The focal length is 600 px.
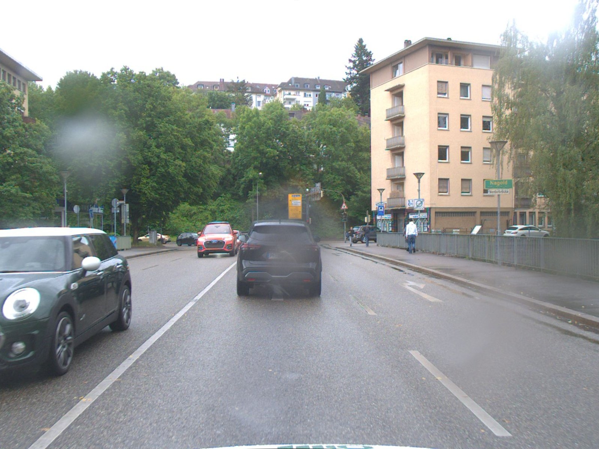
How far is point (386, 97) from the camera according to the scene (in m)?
62.3

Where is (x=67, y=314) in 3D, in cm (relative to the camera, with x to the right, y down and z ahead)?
(-237, 88, 616)

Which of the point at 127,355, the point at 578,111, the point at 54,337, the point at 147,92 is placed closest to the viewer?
the point at 54,337

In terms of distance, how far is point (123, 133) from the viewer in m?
50.8

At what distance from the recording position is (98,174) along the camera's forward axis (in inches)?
2038

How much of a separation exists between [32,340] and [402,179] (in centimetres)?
5534

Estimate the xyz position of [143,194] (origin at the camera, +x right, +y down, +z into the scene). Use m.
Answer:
(-14.50, -2.68, 56.14)

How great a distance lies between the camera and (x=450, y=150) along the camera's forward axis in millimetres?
55969

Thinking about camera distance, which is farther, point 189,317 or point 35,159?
point 35,159

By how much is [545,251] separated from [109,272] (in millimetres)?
14244

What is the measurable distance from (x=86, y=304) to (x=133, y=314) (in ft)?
7.59

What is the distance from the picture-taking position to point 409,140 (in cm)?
5827

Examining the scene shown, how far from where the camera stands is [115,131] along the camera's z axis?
180 ft

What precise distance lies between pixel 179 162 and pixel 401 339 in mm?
46627

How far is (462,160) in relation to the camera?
56678 mm

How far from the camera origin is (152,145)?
5307 centimetres

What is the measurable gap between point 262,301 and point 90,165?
4245 cm

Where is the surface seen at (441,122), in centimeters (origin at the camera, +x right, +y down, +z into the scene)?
(1427, -980, 6083)

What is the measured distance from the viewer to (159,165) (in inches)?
2078

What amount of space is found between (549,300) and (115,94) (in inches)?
1897

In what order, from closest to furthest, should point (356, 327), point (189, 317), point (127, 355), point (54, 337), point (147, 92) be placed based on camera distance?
point (54, 337) → point (127, 355) → point (356, 327) → point (189, 317) → point (147, 92)

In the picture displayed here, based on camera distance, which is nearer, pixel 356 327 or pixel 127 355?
pixel 127 355

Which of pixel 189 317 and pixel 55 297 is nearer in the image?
pixel 55 297
